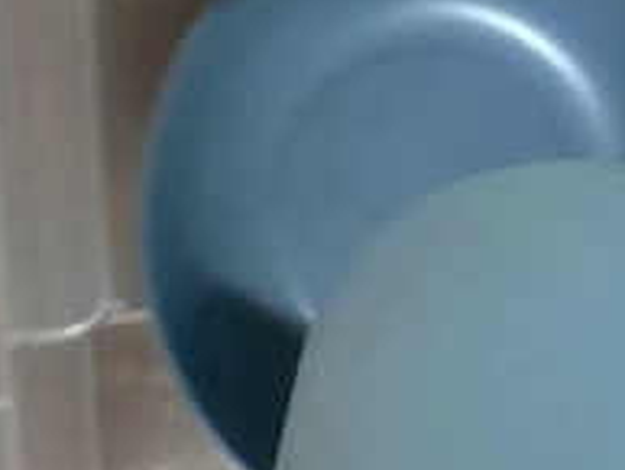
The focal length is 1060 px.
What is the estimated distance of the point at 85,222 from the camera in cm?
23.7

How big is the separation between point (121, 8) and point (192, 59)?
0.330 ft

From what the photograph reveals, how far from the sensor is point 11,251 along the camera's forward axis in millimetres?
203

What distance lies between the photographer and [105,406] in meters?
0.33

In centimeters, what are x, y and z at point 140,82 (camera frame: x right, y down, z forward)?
(-5.4, -4.8, 32.7)

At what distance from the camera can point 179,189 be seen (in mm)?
253

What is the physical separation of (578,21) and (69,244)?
0.16 meters

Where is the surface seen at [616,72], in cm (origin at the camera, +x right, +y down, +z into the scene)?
(8.6, -4.6, 30.6)

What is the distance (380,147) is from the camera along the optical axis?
1.012 ft

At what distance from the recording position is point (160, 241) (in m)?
0.24

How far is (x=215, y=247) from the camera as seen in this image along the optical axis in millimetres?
282

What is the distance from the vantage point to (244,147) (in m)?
0.29

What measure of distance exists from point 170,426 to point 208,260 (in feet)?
0.25

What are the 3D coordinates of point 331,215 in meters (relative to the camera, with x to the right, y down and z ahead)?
(0.005, -0.006, 0.306)

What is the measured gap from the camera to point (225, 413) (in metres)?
0.25

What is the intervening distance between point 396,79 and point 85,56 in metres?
0.10
